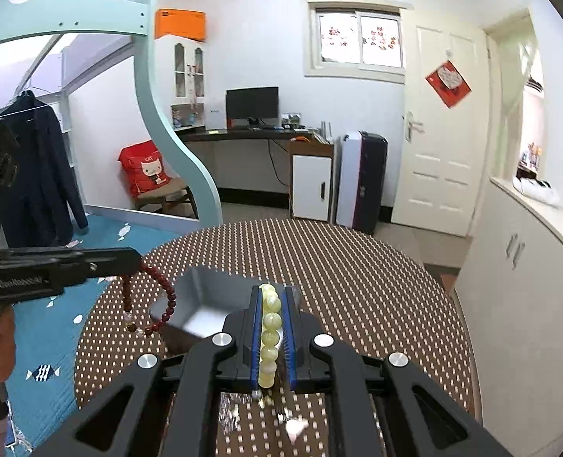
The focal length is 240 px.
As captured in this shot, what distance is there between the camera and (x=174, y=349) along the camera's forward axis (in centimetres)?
23.1

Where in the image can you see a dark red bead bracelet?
(161,304)

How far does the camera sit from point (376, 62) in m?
1.681

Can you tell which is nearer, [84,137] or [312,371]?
[312,371]

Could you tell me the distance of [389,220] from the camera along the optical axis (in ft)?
7.033

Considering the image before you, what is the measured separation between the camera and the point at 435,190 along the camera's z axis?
1.826 meters

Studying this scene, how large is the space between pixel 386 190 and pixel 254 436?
2.223 metres

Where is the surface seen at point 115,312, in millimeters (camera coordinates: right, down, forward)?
(-249, 126, 284)

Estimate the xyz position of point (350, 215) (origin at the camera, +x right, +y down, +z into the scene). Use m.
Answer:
(0.535, -0.101, 1.823)

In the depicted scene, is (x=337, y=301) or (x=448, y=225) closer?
(x=337, y=301)

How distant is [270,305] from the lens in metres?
0.118

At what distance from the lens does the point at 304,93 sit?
189.5cm

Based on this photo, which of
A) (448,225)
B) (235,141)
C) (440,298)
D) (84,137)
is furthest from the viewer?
(235,141)

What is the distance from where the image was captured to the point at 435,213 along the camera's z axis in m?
1.906

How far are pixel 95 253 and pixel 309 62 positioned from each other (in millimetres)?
2233

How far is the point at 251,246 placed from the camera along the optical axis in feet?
1.500

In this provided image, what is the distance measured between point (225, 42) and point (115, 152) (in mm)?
1477

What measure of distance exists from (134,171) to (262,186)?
129.0 cm
